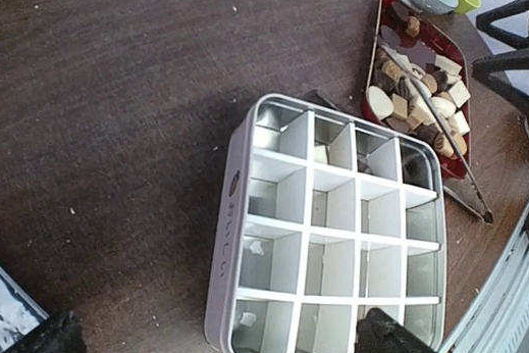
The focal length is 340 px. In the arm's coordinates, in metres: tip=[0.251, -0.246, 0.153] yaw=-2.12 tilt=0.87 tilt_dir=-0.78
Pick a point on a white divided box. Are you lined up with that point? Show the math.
White divided box: pixel (374, 220)
Spot straight below the gripper: (167, 310)
Offset right in the image ≈ 0.167 m
Offset up in the image ≈ 0.067 m
Image right, in the arm's axes = (cos(yaw), sin(yaw)) = (cos(-2.12), sin(-2.12)) = (-0.522, -0.853)
Image up, in the arm's axes = (-sin(yaw), cos(yaw)) = (0.853, -0.522)
Move = offset right × image right + offset up × image up = 0.167 × (-0.522, -0.853) + 0.067 × (0.853, -0.522) = (-0.030, -0.177) m
Goal = tip + move = (0.251, -0.246) + (-0.030, -0.177) = (0.221, -0.423) m
Length of the move = √((-0.030)² + (-0.177)²) = 0.180 m
Lined up (within 0.02 m)? 0.180 ≥ 0.02, so no
